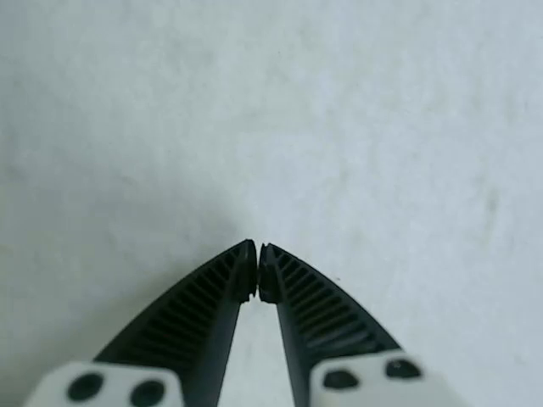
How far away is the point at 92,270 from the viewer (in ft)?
0.46

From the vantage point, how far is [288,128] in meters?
0.15

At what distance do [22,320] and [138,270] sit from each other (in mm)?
43

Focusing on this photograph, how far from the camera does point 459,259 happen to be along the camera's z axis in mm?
180

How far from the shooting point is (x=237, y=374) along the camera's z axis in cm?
15.6

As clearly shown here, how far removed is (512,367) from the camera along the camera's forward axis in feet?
0.64

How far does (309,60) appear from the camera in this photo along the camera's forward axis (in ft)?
0.51

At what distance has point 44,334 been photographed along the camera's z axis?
138 mm

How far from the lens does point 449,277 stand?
0.18m

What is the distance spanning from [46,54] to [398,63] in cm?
13.6

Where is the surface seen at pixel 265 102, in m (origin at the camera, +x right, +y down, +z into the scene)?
(-0.006, -0.041, 0.152)

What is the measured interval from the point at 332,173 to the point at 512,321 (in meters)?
0.12

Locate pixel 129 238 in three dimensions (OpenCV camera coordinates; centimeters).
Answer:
(-5.6, 1.3, 14.2)

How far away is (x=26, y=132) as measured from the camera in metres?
0.13

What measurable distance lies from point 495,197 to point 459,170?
24 mm

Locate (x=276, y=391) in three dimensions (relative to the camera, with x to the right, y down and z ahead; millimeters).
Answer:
(-2, 79, 161)

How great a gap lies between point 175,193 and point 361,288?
0.294 feet

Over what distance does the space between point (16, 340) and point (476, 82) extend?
8.44 inches
